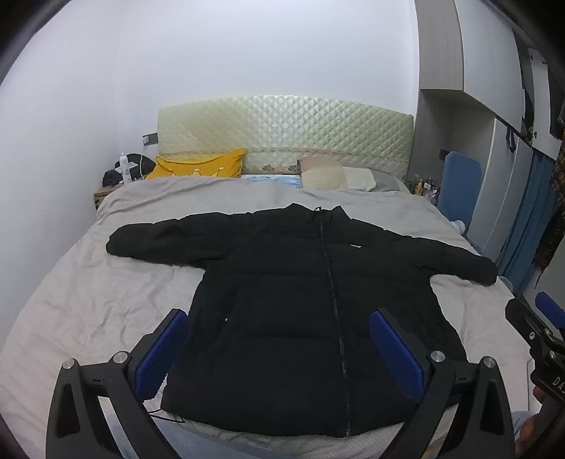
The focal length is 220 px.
Prompt: how far away is the yellow pillow at (197, 168) from the camera in this shot
Response: Roughly 117.4 centimetres

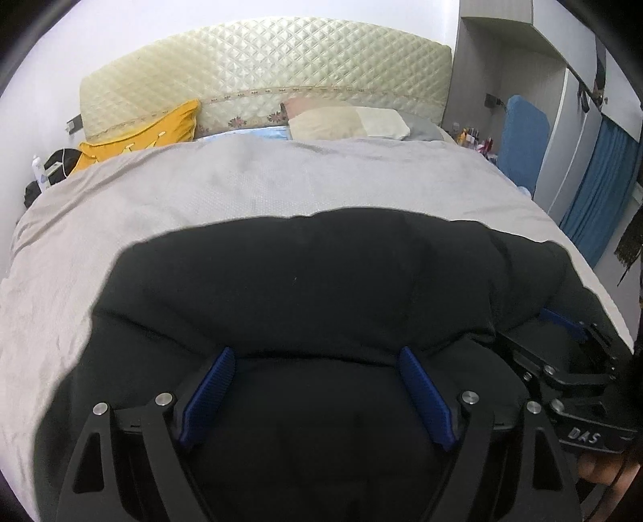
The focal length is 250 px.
Prompt: how far away is the big black padded coat at (322, 281) from the camera in this shot
Response: Roughly 11.7 centimetres

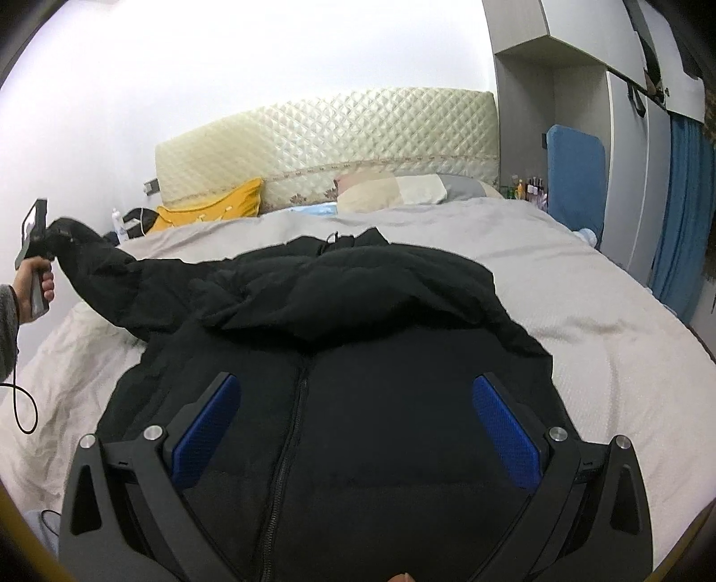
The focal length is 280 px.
Prompt: how far away is the quilted cream headboard at (331, 130) from the camera in this shot
Response: Roughly 106.4 centimetres

